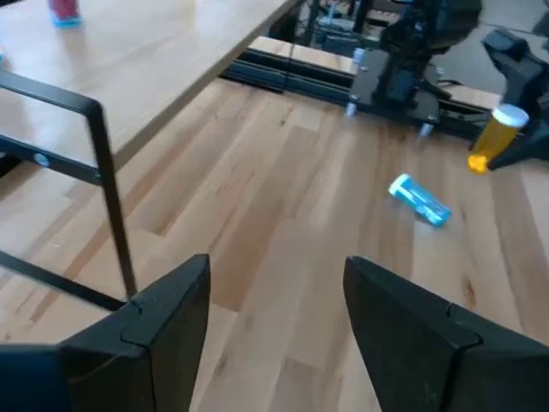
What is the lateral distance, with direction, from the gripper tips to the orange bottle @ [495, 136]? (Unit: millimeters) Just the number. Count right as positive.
194
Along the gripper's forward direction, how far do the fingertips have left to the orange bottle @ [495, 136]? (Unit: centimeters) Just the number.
21.4
